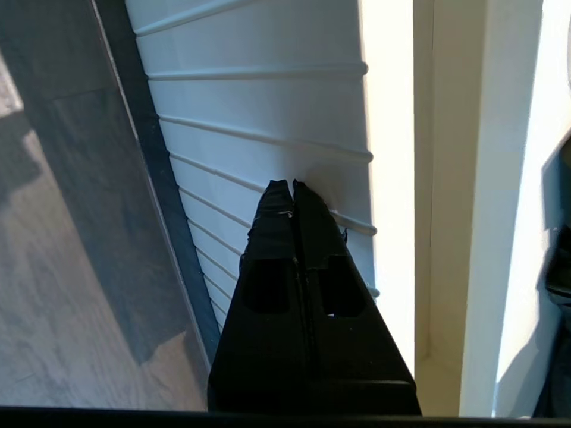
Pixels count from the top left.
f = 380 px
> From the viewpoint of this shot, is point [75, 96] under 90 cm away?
Yes
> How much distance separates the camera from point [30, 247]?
42.1 cm
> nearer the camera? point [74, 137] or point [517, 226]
Point [517, 226]
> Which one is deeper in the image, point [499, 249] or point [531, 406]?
Point [531, 406]
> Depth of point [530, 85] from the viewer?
13.9 cm
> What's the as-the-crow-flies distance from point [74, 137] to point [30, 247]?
13.9 cm
